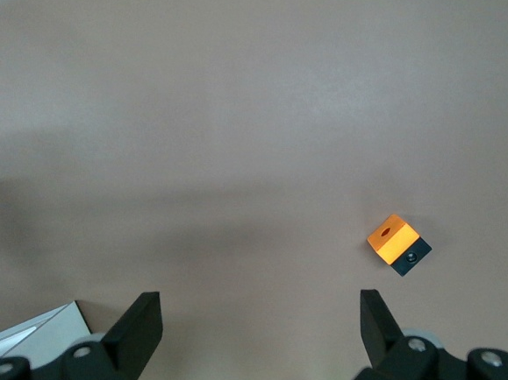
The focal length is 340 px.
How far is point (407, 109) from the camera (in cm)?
61.2
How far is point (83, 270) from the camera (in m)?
0.66
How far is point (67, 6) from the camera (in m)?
0.60
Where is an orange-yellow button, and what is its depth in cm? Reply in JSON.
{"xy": [395, 235], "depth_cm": 56.6}
